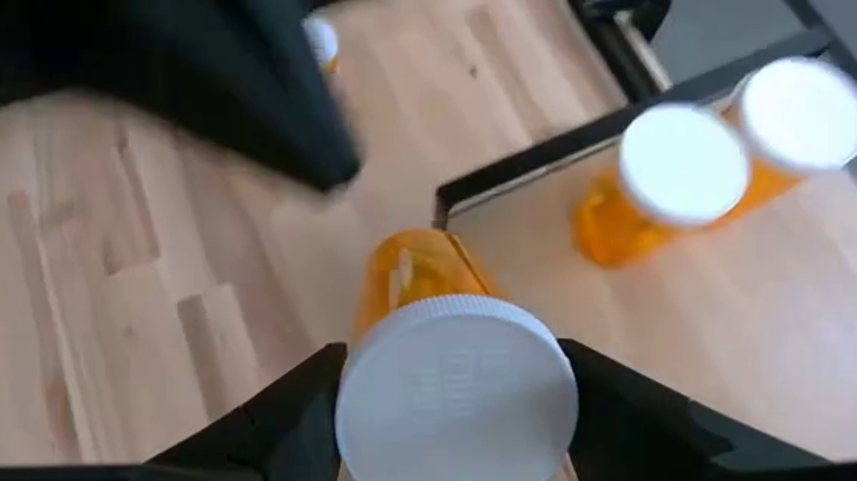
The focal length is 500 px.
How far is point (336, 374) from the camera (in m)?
0.09
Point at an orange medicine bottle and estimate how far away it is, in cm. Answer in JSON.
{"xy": [672, 189], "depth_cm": 16.3}
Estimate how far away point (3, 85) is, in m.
0.40
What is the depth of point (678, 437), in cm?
6.5
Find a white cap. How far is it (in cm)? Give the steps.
Location: (457, 400)
Opposite edges: (338, 406), (577, 406)
Size in the image = 577 − 338 = 239 px
Physical size ≈ 4.3 cm
Depth = focal length × physical size / size in the image = 500 × 4.3 / 239 = 9.0 cm
